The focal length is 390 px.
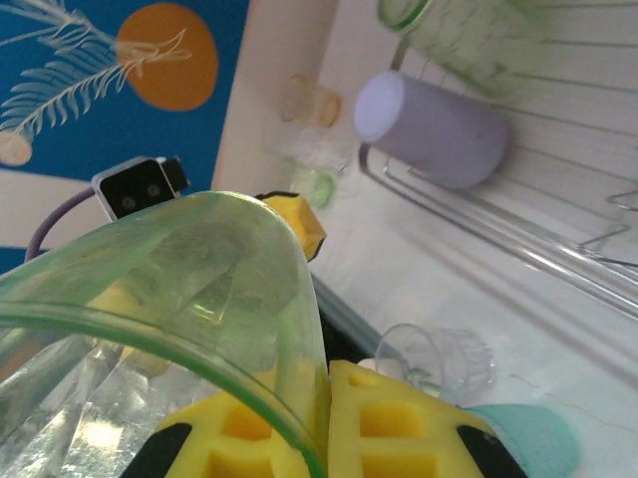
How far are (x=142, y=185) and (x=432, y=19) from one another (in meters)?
0.244

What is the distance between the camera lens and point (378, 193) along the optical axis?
54.2 cm

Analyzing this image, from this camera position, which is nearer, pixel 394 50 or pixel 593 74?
pixel 593 74

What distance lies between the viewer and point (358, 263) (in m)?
0.564

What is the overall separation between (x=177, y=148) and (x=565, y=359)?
2.093 feet

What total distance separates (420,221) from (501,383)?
0.197m

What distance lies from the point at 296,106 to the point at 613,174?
0.424 metres

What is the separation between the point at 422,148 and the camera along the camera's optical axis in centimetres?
32.8

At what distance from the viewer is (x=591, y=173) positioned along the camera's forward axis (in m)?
0.323

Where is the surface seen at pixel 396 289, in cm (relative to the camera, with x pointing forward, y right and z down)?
(49.8, 10.0, 6.4)

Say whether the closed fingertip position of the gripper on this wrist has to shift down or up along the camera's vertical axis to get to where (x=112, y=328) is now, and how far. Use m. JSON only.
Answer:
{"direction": "up", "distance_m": 0.021}

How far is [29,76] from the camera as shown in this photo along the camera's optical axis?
0.555 metres

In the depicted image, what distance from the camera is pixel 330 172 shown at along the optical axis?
0.618m

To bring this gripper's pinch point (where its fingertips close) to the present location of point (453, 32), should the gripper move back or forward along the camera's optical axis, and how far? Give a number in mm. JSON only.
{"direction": "forward", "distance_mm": 210}

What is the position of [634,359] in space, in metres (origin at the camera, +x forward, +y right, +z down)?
(0.289, 0.236, 0.090)

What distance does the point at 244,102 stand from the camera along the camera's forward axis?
71.9 centimetres

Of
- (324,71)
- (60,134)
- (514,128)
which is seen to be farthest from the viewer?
(324,71)

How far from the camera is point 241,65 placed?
0.692 meters

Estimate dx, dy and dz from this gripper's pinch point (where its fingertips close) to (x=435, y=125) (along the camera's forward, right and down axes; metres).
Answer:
(0.222, 0.094, -0.125)

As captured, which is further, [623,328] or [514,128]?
[514,128]

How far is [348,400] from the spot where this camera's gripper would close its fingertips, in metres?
0.024

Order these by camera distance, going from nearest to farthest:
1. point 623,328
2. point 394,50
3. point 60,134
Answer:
point 623,328, point 394,50, point 60,134

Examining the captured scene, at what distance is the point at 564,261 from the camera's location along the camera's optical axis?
1.096 ft

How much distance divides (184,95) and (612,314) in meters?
0.656

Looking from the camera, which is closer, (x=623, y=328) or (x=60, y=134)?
(x=623, y=328)

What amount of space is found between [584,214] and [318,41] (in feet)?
1.958

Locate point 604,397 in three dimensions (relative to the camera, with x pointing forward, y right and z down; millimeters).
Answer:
(302, 224, 124)
